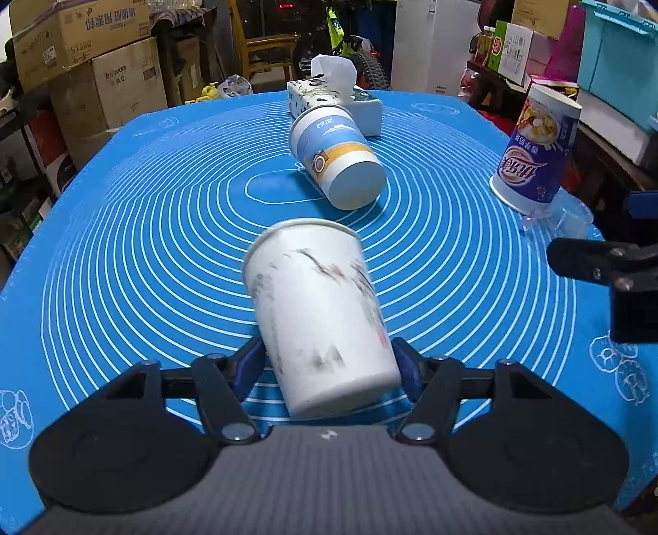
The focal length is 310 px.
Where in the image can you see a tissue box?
(335, 98)

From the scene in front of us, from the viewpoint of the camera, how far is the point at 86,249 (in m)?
0.225

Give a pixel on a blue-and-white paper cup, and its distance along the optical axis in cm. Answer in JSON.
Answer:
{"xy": [333, 157], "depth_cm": 22.4}

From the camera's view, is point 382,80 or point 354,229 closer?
point 354,229

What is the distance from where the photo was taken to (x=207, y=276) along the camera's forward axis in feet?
0.674

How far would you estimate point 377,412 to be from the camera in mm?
144

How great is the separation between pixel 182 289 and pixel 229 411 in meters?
0.153

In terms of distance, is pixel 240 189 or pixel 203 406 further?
pixel 240 189

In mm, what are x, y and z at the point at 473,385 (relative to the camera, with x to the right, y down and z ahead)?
(47, 39, 88)

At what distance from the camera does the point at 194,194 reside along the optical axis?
27.2cm

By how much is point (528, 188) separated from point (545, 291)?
0.108m

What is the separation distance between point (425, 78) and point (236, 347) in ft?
4.947

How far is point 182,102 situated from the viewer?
1190 mm

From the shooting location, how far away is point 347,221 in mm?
245

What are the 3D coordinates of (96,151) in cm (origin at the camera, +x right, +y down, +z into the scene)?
(-75.6, -37.9, 73.0)

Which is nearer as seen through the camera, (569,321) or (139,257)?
(569,321)

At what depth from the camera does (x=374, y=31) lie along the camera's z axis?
5.429 feet

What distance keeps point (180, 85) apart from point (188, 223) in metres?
1.352

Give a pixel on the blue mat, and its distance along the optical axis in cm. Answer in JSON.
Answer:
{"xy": [123, 247], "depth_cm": 22.6}

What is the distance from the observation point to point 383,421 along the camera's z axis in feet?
0.461
